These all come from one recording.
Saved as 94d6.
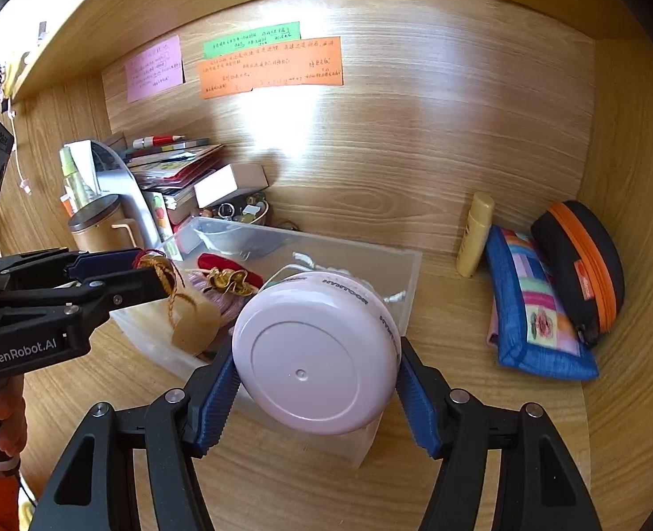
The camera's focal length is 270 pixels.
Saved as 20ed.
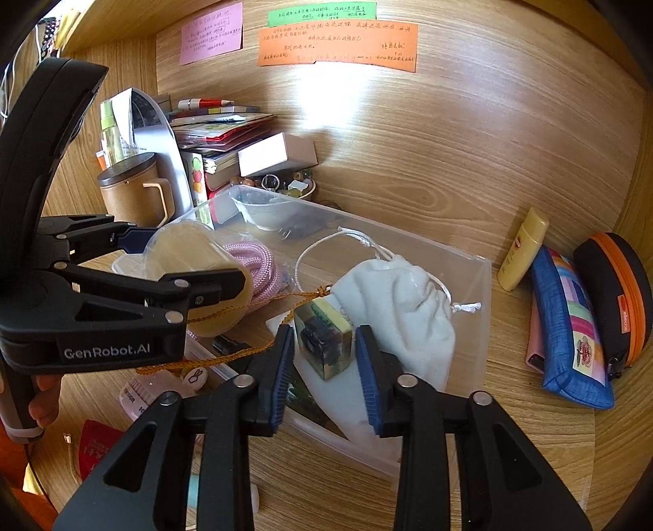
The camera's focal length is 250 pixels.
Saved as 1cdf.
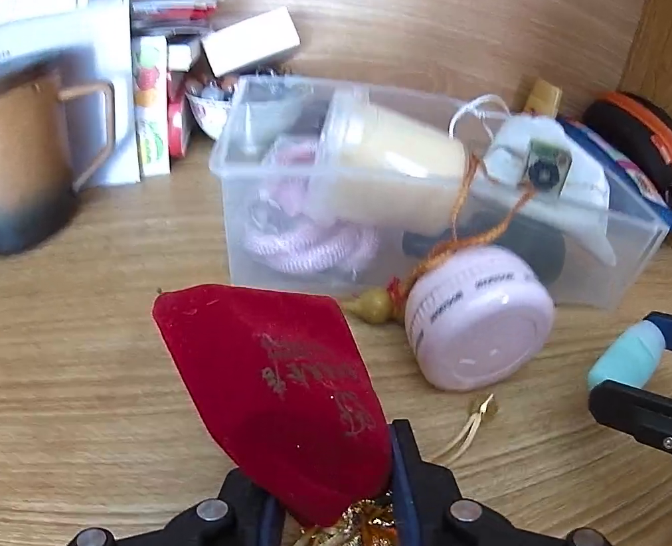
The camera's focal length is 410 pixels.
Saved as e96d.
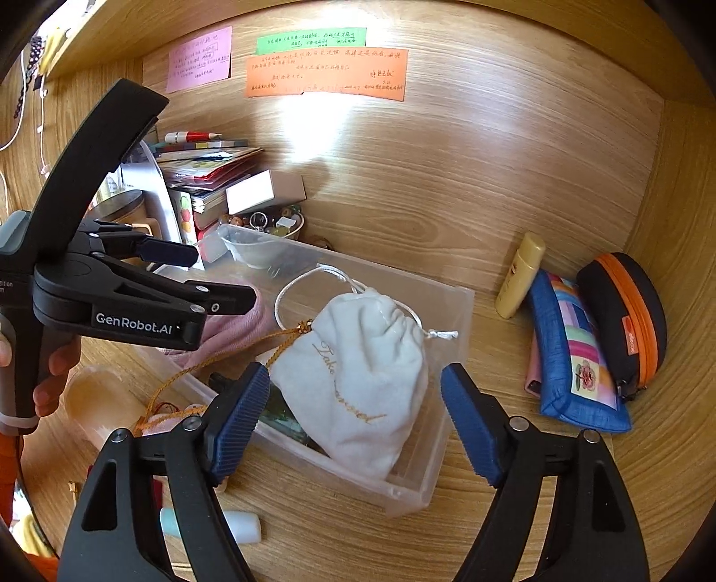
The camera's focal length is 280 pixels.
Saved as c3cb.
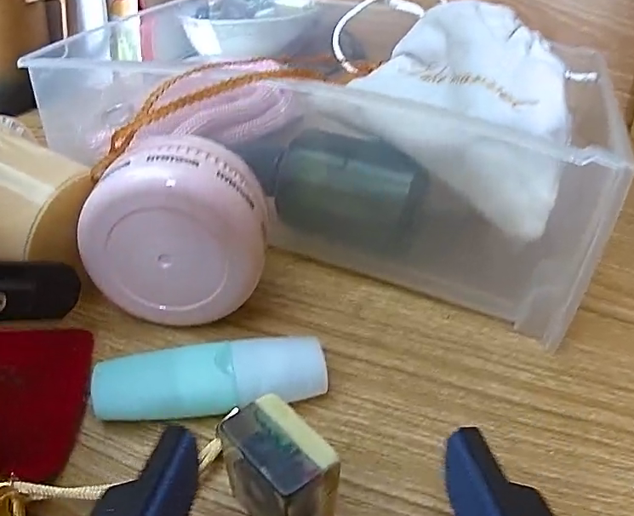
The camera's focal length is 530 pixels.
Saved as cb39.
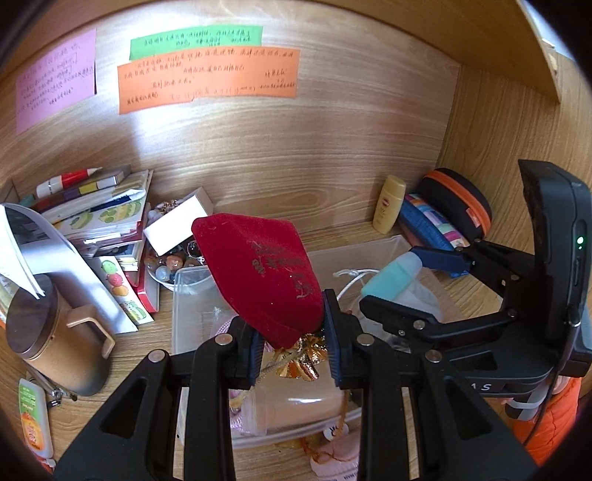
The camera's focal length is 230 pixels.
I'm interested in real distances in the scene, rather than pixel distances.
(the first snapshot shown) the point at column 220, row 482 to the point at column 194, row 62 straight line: 0.487 m
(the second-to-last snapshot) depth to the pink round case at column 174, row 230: 0.150 m
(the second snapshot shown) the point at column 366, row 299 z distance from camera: 0.123 m
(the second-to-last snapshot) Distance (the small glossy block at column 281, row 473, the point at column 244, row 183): 0.087 m
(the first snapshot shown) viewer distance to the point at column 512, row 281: 0.215 m
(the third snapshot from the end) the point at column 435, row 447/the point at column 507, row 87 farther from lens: The point at column 507, row 87
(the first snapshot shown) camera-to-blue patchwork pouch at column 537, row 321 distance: 0.176 m
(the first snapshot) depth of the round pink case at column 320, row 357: 0.082 m
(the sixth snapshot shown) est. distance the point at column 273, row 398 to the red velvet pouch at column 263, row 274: 0.081 m
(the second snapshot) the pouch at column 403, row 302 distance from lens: 0.116 m
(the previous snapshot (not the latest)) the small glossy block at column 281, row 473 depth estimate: 0.104 m
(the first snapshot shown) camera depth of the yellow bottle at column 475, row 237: 0.277 m
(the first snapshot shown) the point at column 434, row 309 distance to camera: 0.277 m
